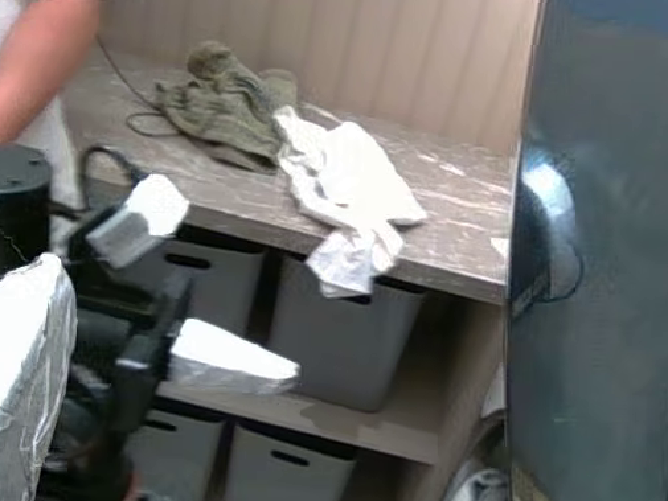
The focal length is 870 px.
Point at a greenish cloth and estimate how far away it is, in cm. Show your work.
Location: (218, 106)
Edges: (206, 150), (243, 65)
Size in the image = sqrt((243 - 206)^2 + (150 - 65)^2) = 93 px
Physical size: about 15.5 cm
Distance from the camera = focal length * physical size / size in the image = 870 * 15.5 / 93 = 145.0 cm
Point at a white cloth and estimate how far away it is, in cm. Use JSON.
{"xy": [348, 185], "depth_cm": 131.9}
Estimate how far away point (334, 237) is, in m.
1.228
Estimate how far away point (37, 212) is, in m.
0.472
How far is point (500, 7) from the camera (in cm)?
149.9
